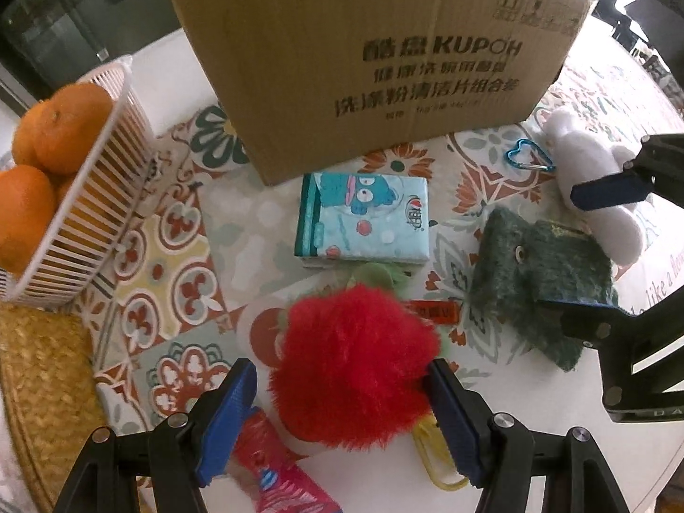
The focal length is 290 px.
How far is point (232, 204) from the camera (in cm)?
18.5
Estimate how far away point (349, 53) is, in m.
0.097
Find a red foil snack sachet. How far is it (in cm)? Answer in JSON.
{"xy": [287, 491], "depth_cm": 12.0}
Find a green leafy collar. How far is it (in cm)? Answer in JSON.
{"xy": [385, 276], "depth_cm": 14.6}
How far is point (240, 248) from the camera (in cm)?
17.8
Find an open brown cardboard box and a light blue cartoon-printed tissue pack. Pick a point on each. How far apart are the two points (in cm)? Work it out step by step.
Open brown cardboard box: pixel (381, 57), depth ≈ 10.2 cm
Light blue cartoon-printed tissue pack: pixel (365, 222), depth ≈ 14.7 cm
Offset across the image ≈ 7.4 cm
Depth offset = 14.7 − 10.2 = 4.5 cm
Distance = √(offset across the image² + depth offset²) = √(7.4² + 4.5²) = 8.7 cm
